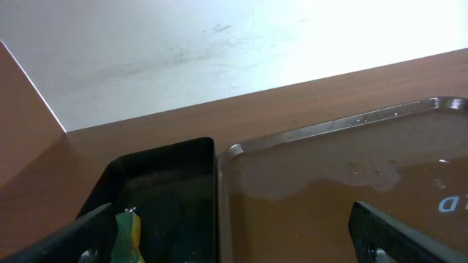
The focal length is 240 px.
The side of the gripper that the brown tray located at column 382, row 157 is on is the right.
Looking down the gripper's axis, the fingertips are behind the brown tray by 8.2 inches.
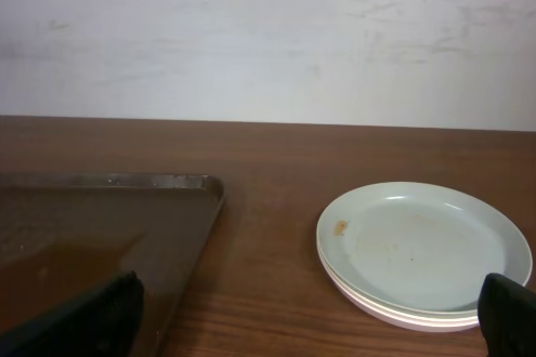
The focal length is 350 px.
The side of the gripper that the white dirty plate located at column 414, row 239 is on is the right.
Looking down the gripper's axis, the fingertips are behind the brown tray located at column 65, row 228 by 9.7 inches.
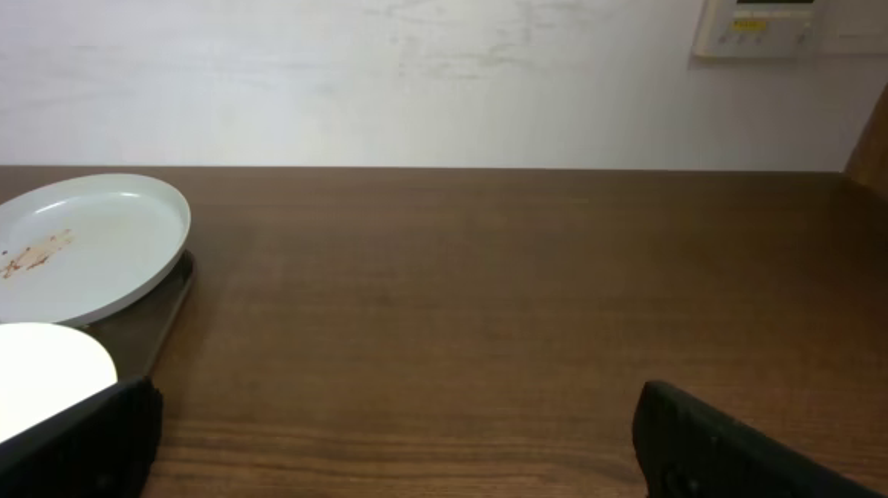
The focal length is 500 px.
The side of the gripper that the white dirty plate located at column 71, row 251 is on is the left.
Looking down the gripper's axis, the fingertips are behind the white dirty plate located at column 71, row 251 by 11.8 inches.
